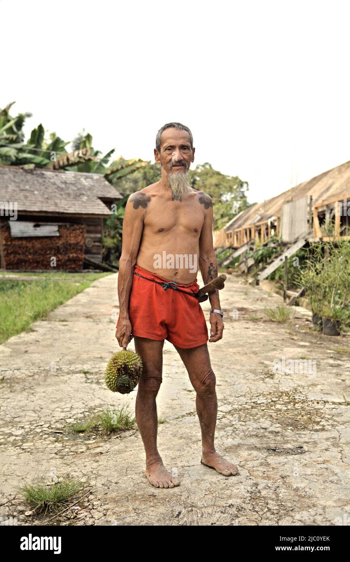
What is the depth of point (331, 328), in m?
7.293
